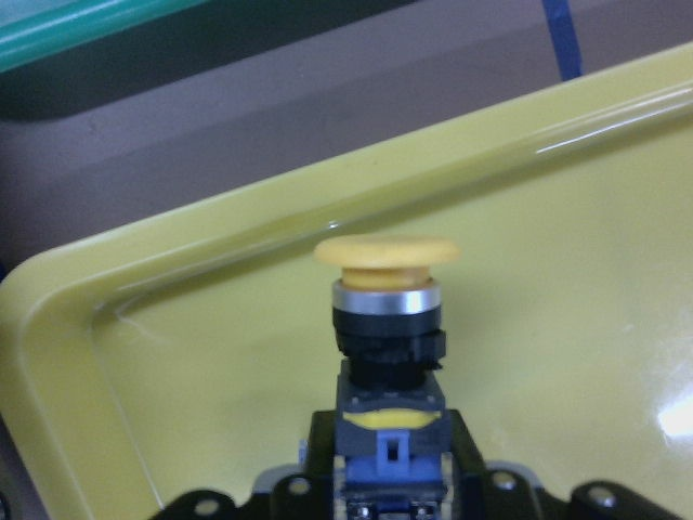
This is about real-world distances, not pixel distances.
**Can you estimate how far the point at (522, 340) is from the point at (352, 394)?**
108 mm.

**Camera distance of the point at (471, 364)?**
212 mm.

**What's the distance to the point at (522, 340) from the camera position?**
212 mm.

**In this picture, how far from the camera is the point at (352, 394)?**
131 mm.

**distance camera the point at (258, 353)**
204 mm.

